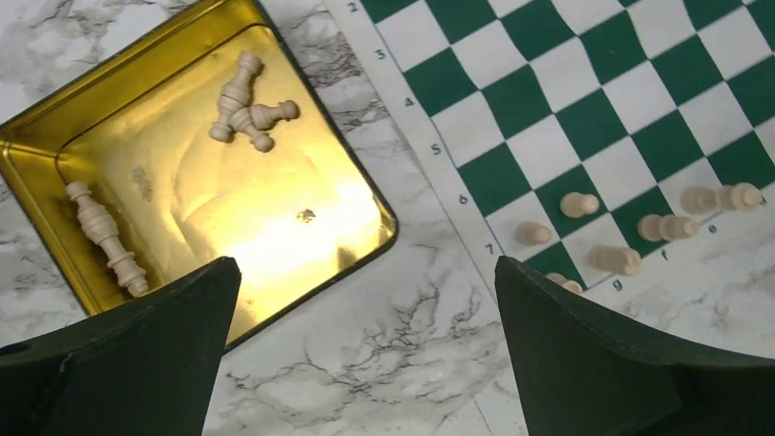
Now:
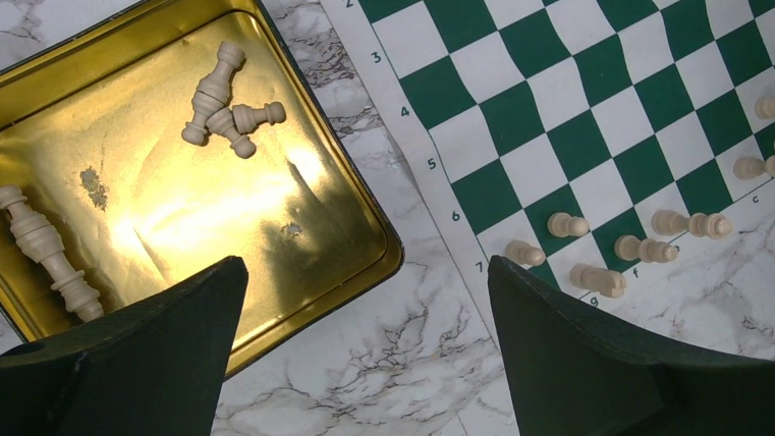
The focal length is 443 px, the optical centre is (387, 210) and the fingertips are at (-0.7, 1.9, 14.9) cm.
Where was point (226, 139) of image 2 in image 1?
[247, 135]
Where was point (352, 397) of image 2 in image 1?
[368, 375]
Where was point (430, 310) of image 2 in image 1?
[441, 291]
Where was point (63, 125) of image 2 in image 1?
[120, 131]
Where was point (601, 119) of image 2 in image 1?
[614, 97]
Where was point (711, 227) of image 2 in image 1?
[737, 198]
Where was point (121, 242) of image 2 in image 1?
[163, 228]
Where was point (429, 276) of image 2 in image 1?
[439, 258]
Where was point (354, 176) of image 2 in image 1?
[357, 165]
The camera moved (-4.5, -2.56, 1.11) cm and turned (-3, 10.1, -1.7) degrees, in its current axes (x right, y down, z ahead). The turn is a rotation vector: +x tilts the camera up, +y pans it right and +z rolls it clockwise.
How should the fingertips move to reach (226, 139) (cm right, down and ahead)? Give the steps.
Same point in image 1: (247, 135)
Lens distortion: small
Corrected for the turn = (247, 135) rotated by (3, -10.1, 1.7) degrees = (156, 98)
Parallax in x = 156 - 226 = -70 px
Pixels from centre = 156 - 387 = -231 px
Depth = (focal length · move right - pixels from centre · move ahead) / parallax = (443 · (-4.5) - (-231) · 1.11) / (-70) = (-1993.5 - (-256.41)) / (-70) = -1737.09 / (-70) = 24.8 cm
Right of the camera = (x - centre x) · depth / focal length = (226 - 387) · 24.8 / 443 = -9.0 cm
Down from the camera = (y - centre y) · depth / focal length = (139 - 210) · 24.8 / 443 = -4.0 cm
Offset = (right, down, depth) - fingertips = (-9.0, -4.0, 24.8) - (-0.7, 1.9, 14.9) = (-8.3, -5.9, 9.9) cm
Is that point where the fingertips would close? no
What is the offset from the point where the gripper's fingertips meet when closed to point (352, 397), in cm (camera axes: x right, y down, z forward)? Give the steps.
Same point in image 1: (368, 375)
Lens distortion: small
Corrected for the turn = (368, 375) rotated by (3, -10.1, 1.7) degrees = (285, 351)
Parallax in x = 285 - 352 = -67 px
Pixels from centre = 285 - 387 = -102 px
Depth = (focal length · move right - pixels from centre · move ahead) / parallax = (443 · (-4.5) - (-102) · 1.11) / (-67) = (-1993.5 - (-113.22)) / (-67) = -1880.28 / (-67) = 28.1 cm
Right of the camera = (x - centre x) · depth / focal length = (352 - 387) · 28.1 / 443 = -2.2 cm
Down from the camera = (y - centre y) · depth / focal length = (397 - 210) · 28.1 / 443 = 11.9 cm
Offset = (right, down, depth) - fingertips = (-2.2, 11.9, 28.1) - (-0.7, 1.9, 14.9) = (-1.5, 10.0, 13.2) cm
Is that point where the fingertips would close? no
